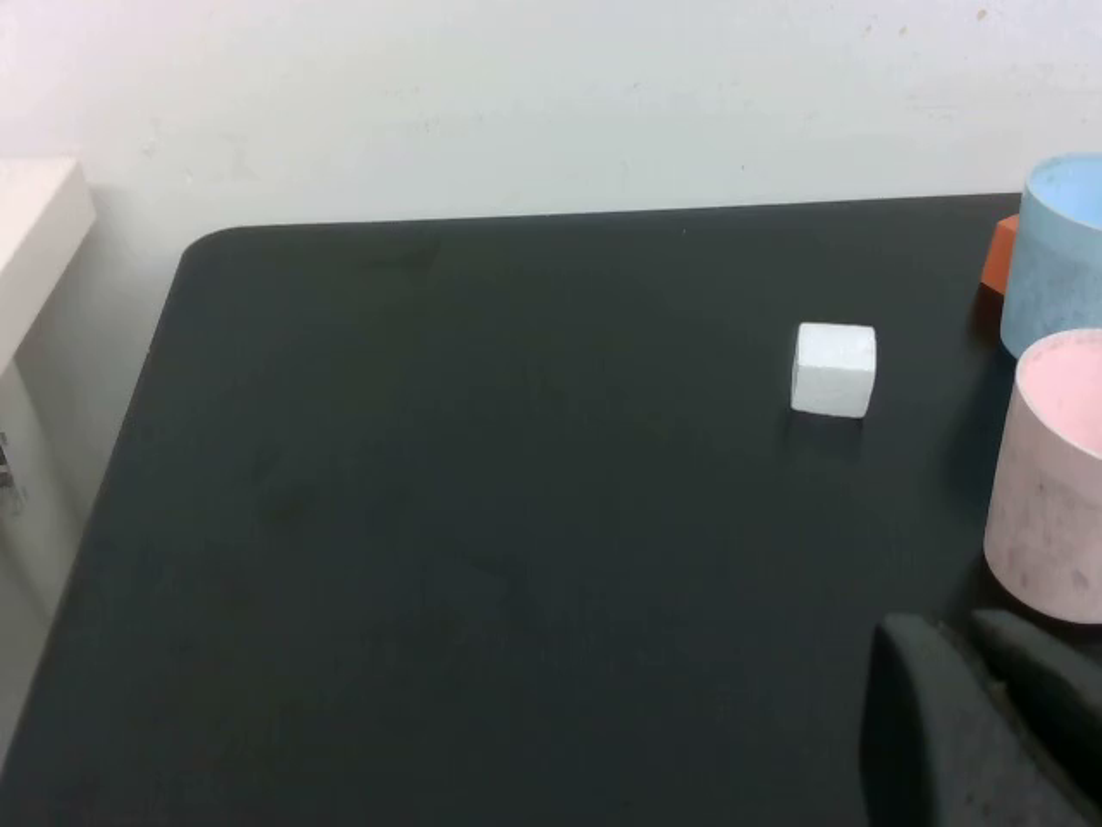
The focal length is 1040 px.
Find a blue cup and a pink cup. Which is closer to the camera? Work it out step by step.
Blue cup: pixel (1054, 250), depth ≈ 46.0 cm
Pink cup: pixel (1054, 478), depth ≈ 34.7 cm
Compare the depths: 34.7 < 46.0
Closer: pink cup
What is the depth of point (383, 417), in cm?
48.6
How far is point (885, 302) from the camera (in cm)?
55.5
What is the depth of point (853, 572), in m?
0.406
